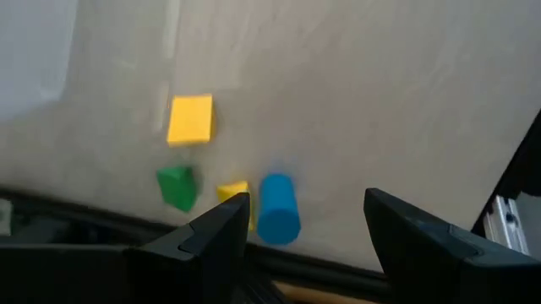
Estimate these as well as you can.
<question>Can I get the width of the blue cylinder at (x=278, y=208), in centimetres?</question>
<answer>It measures about 2.6 cm.</answer>
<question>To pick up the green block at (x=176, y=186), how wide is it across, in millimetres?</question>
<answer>Around 29 mm, I'd say.</answer>
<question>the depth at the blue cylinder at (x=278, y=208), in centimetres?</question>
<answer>18.0 cm or so.</answer>
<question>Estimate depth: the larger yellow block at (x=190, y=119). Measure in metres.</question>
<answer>About 0.199 m from the camera.</answer>
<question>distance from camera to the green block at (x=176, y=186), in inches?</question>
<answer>Roughly 8.5 in.</answer>
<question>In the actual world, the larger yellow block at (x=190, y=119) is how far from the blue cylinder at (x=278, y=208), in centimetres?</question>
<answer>Straight line: 9.0 cm.</answer>
